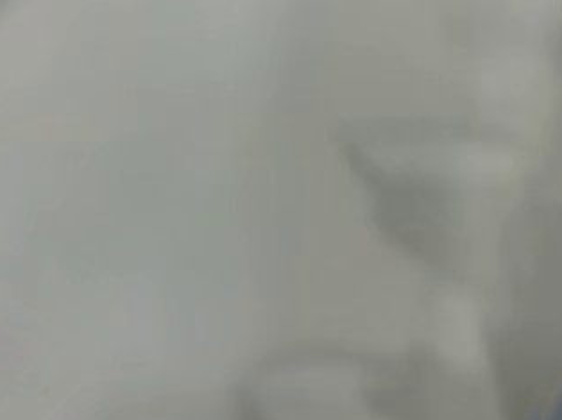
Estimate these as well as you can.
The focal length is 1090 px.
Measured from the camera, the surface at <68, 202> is 36.6 centimetres away.
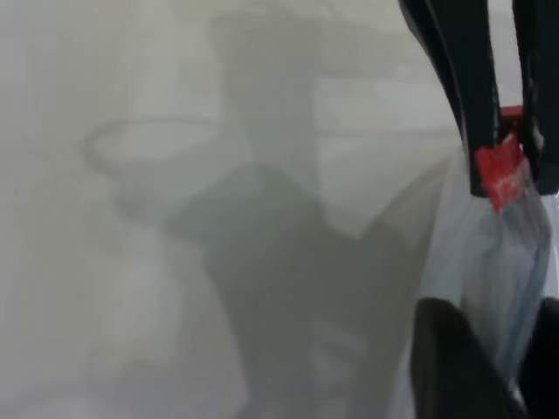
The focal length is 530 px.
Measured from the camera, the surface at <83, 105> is 28.6 centimetres away.
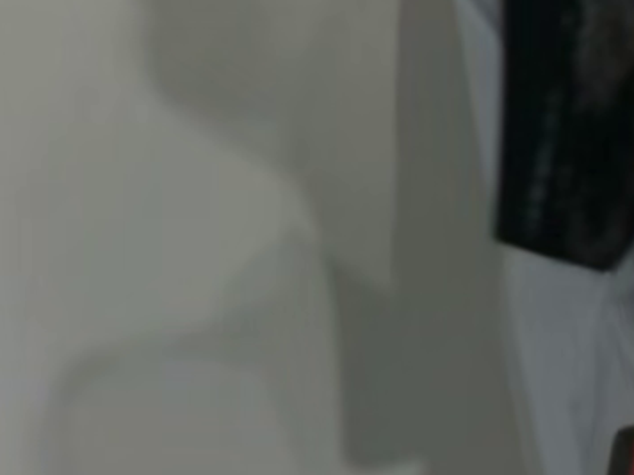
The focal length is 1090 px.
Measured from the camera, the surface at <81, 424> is 22.6 centimetres away.
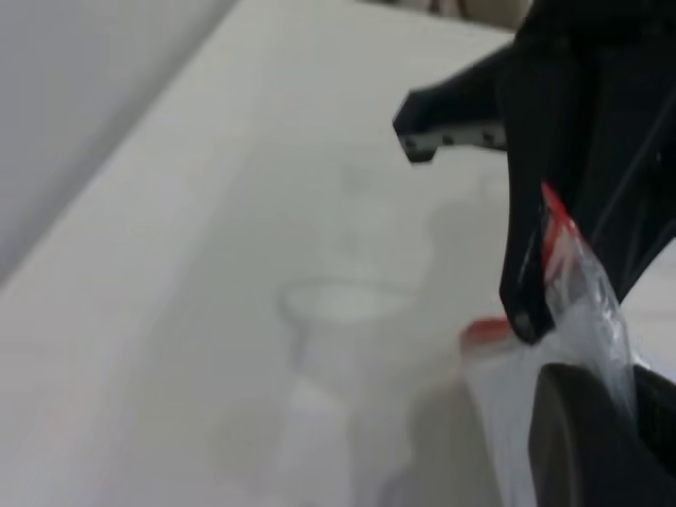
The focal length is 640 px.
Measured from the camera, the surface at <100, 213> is 40.0 centimetres away.
